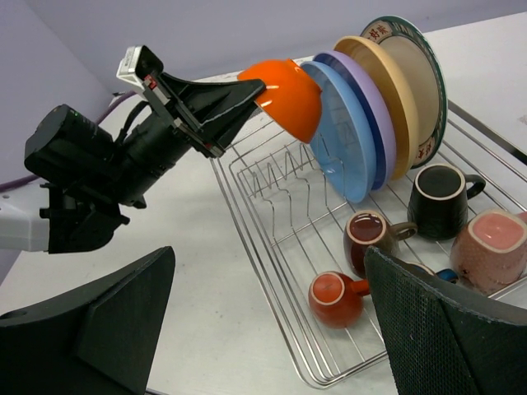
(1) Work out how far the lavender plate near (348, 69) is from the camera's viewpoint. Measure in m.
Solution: 0.351 m
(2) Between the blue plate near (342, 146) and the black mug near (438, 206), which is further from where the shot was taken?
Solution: The blue plate
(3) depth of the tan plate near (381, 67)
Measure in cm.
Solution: 35.0 cm
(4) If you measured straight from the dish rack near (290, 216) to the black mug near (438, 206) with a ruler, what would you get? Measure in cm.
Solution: 23.2 cm
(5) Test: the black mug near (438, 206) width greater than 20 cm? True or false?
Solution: False
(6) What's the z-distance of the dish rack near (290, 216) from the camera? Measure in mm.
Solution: 524 mm
